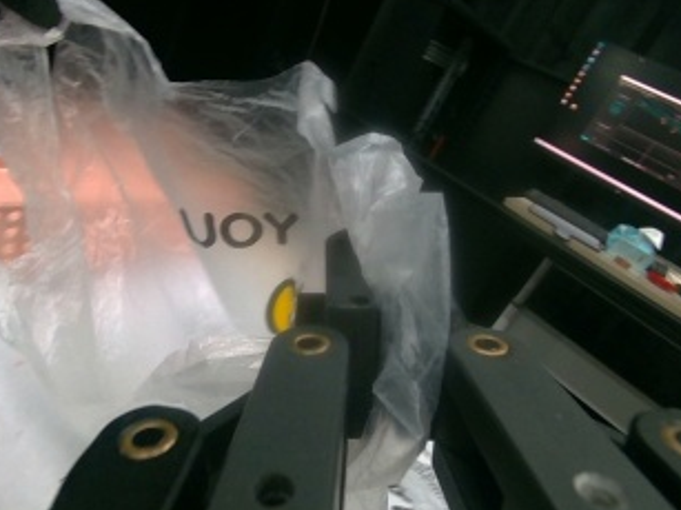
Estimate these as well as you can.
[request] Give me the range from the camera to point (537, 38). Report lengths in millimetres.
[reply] The distance from the camera to point (537, 38) is 1908 mm.
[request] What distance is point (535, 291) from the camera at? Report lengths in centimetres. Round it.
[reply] The z-distance from the camera to point (535, 291) is 167 cm.
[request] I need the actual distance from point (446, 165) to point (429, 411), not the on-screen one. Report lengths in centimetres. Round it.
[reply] The distance of point (446, 165) from point (429, 411) is about 218 cm.
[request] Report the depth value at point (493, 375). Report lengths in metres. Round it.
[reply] The distance between the lens and point (493, 375) is 0.07 m.
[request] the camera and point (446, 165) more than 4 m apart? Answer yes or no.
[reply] No.
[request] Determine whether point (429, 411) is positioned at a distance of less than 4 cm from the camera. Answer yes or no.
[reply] No.
